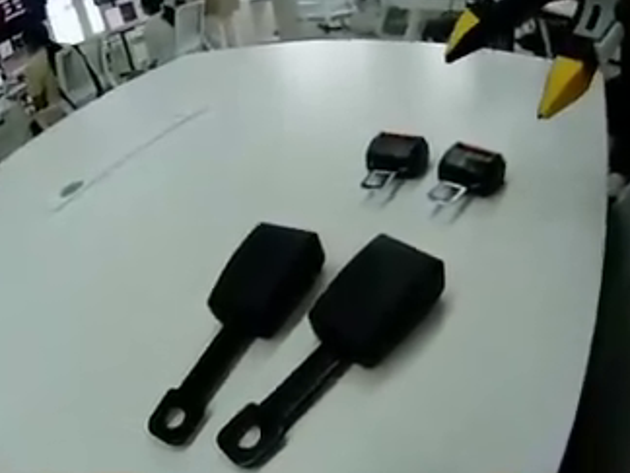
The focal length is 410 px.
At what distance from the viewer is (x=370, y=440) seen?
18.8 cm

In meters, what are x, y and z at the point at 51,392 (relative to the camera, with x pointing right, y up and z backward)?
(-0.189, -0.106, -0.238)

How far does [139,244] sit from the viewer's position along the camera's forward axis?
0.351m

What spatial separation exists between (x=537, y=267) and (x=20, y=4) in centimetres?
552.4

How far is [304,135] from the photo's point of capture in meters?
0.463

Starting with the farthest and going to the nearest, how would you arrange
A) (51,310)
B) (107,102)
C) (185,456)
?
(107,102)
(51,310)
(185,456)

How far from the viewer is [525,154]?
1.213ft

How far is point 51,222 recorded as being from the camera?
1.408 ft

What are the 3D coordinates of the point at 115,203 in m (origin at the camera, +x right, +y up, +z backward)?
(-0.221, 0.041, -0.425)

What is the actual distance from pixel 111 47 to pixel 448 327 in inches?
113.91

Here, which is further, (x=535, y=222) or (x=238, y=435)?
(x=535, y=222)

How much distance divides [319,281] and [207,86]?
571 mm

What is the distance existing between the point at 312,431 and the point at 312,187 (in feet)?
0.740

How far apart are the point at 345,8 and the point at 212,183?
3691mm

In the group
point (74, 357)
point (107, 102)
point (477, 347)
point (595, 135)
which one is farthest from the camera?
point (107, 102)

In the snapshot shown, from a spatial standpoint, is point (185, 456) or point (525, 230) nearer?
point (185, 456)

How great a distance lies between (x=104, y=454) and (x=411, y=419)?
178mm

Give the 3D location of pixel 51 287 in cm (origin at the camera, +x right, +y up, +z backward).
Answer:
(-24.7, -4.1, -33.1)

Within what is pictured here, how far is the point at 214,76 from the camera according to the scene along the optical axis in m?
0.766

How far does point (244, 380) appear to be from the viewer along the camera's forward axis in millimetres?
227

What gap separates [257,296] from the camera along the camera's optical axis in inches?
9.57

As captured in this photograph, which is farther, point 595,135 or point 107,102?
point 107,102

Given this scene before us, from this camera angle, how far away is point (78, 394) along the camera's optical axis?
234 millimetres
